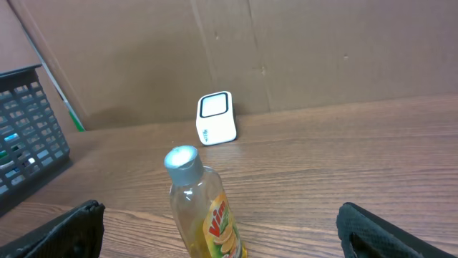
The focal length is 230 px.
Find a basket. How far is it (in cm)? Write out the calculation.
Location: (33, 146)
Opposite edges: (34, 65), (34, 190)
Apparent size = 190 − 65 = 125 px
Physical size ≈ 31.7 cm
Distance from the camera = focal length × physical size ÷ apparent size = 230 × 31.7 ÷ 125 = 58.3 cm
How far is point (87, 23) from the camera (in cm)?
71.6
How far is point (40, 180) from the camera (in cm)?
58.5
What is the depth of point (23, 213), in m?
0.50
